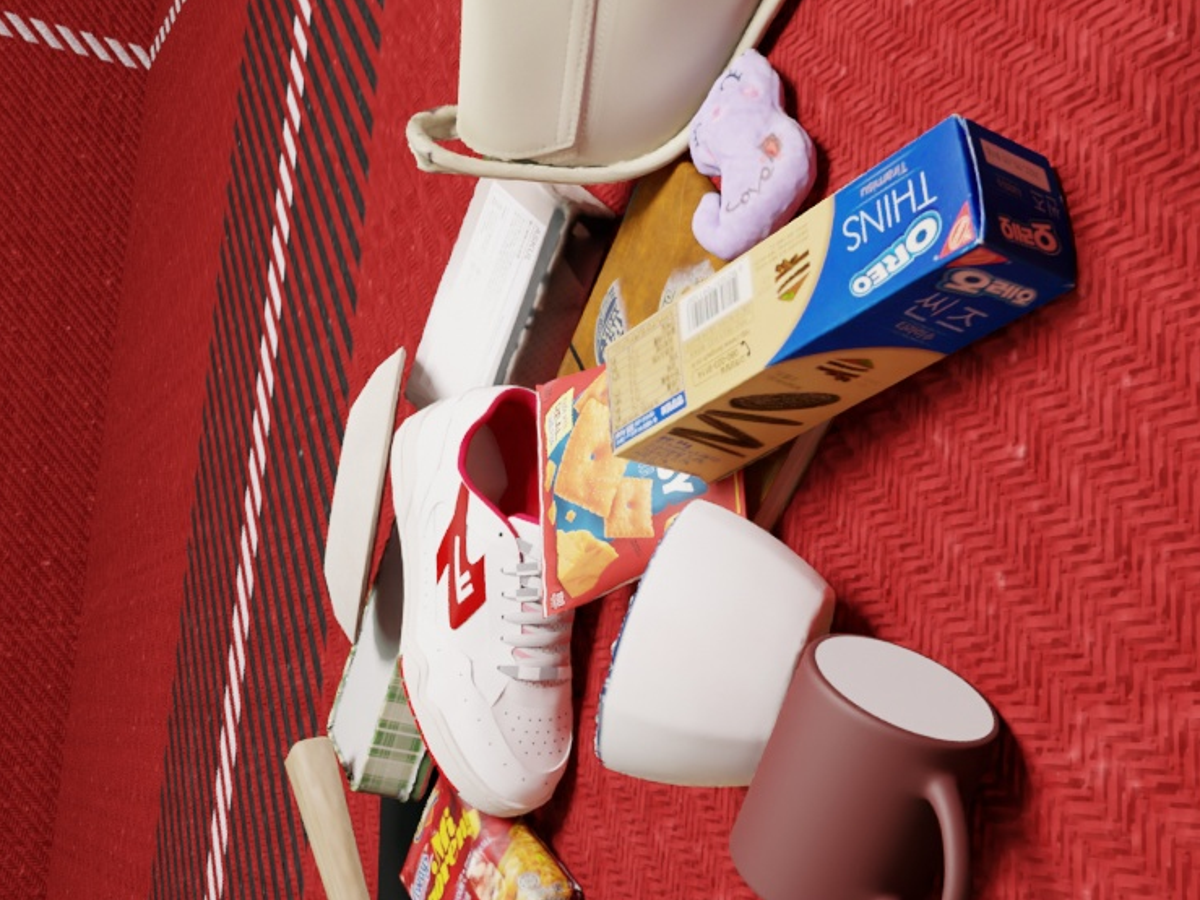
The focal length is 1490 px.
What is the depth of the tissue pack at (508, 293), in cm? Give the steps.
Opposite edges: (511, 181), (426, 406)
Real size: about 14.8 cm
Size in pixels = sqrt((511 - 426)^2 + (406 - 181)^2) = 241 px
Depth = focal length * real size / size in pixels = 1490 * 14.8 / 241 = 91.5 cm
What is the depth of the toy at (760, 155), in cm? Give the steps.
Opposite edges: (751, 50), (754, 246)
Real size: about 9.3 cm
Size in pixels = sqrt((754 - 751)^2 + (246 - 50)^2) = 196 px
Depth = focal length * real size / size in pixels = 1490 * 9.3 / 196 = 70.7 cm
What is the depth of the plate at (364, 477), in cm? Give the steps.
Opposite edges: (396, 349), (347, 637)
Real size: about 18.3 cm
Size in pixels = sqrt((396 - 347)^2 + (637 - 349)^2) = 292 px
Depth = focal length * real size / size in pixels = 1490 * 18.3 / 292 = 93.4 cm
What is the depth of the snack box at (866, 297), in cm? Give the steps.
Opposite edges: (609, 421), (1056, 178)
Real size: about 20.1 cm
Size in pixels = sqrt((1056 - 609)^2 + (421 - 178)^2) = 509 px
Depth = focal length * real size / size in pixels = 1490 * 20.1 / 509 = 58.8 cm
